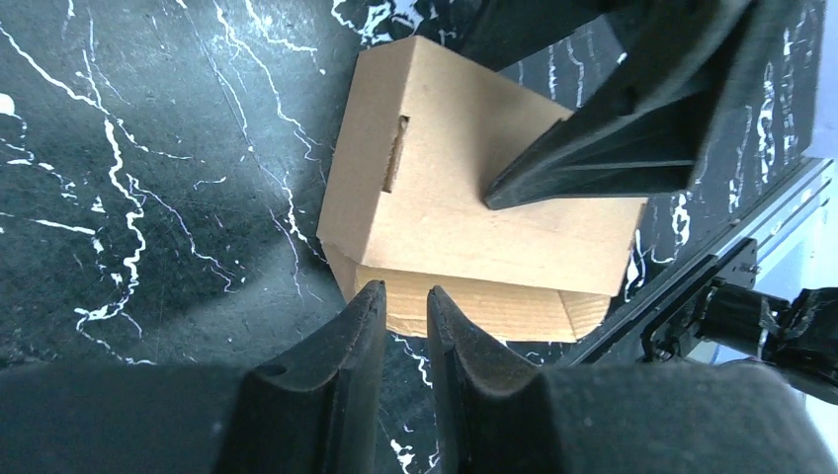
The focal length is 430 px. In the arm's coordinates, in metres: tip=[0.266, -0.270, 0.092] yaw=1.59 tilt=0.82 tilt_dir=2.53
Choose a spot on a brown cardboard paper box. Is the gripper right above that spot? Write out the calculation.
Brown cardboard paper box: pixel (528, 262)
Where the gripper would land: (349, 259)
Error right in the picture ≈ 0.088 m
Error up in the picture ≈ -0.010 m
Picture right, in the arm's axes = (cos(yaw), sin(yaw)) = (cos(1.59), sin(1.59)) = (-0.019, 1.000)
Picture up, in the arm's axes = (-sin(yaw), cos(yaw)) = (-1.000, -0.019)
Move = error right × picture right + error up × picture up = 0.088 × (-0.019, 1.000) + (-0.010) × (-1.000, -0.019) = (0.008, 0.088) m
Goal = tip + move = (0.266, -0.270) + (0.008, 0.088) = (0.274, -0.182) m
Length of the move = √(0.008² + 0.088²) = 0.088 m
Lined up (within 0.02 m)? 0.088 ≥ 0.02, so no
